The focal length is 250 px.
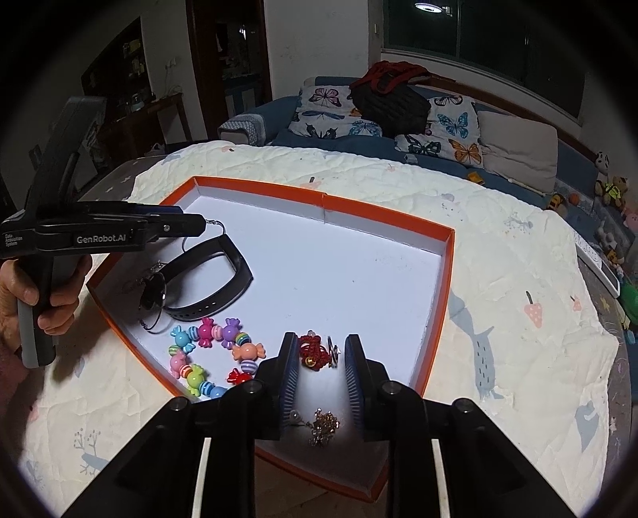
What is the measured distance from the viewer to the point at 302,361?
0.465 ft

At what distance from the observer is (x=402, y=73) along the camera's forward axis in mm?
1148

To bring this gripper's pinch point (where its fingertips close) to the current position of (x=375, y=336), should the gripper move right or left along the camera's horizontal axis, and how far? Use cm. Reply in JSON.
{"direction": "right", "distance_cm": 3.4}

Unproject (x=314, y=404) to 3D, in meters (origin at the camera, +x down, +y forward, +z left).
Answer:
(0.075, 0.127, 0.003)

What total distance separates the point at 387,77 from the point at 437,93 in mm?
334

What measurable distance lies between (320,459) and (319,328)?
84 millimetres

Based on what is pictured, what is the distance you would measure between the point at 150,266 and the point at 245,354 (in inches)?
6.17

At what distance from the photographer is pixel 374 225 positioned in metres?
0.204

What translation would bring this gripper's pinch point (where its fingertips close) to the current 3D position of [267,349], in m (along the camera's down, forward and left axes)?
(0.012, 0.022, 0.035)

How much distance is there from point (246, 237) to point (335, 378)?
0.496 feet

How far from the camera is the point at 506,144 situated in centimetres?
101.1

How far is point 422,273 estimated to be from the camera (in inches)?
7.14

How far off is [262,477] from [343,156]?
0.370m

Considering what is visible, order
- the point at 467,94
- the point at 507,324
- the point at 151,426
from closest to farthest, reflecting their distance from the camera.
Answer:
the point at 151,426
the point at 507,324
the point at 467,94

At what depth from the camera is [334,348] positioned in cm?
14.8

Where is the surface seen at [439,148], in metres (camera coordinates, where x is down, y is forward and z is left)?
(-0.700, 1.106, -0.660)

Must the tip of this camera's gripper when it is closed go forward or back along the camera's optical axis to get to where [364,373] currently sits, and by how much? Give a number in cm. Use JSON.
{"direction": "back", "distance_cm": 4.0}

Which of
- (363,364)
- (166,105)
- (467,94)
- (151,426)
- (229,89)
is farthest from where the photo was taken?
(229,89)

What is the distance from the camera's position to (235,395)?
0.070 meters

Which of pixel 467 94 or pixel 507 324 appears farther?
pixel 467 94

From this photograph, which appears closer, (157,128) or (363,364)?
(363,364)

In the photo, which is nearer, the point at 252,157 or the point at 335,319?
the point at 335,319

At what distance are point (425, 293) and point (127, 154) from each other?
278.3 cm

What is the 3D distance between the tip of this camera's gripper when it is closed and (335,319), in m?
0.035

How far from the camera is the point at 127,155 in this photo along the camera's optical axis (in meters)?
1.660

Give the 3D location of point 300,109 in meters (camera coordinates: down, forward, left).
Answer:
(-1.090, 1.342, 0.130)

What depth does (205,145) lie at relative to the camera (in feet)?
1.223
